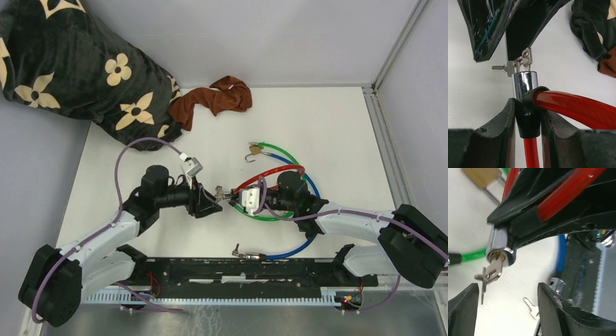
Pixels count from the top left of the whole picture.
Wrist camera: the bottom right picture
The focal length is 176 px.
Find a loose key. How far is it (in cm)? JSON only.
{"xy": [531, 308], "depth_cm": 29.7}
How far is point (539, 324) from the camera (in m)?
0.299
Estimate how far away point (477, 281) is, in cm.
26.2
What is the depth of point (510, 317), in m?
0.274
